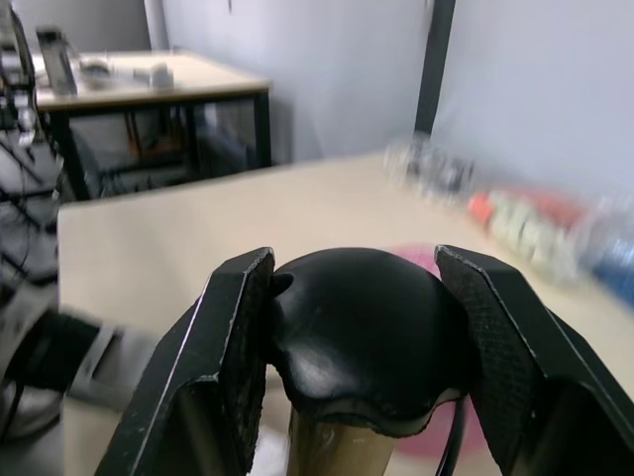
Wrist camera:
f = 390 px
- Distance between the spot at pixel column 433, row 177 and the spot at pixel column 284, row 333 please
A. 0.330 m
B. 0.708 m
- B
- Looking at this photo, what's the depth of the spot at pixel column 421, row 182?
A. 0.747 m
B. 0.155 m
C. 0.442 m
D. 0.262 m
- A
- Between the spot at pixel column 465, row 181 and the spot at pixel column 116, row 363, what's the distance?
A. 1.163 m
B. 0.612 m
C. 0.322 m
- B
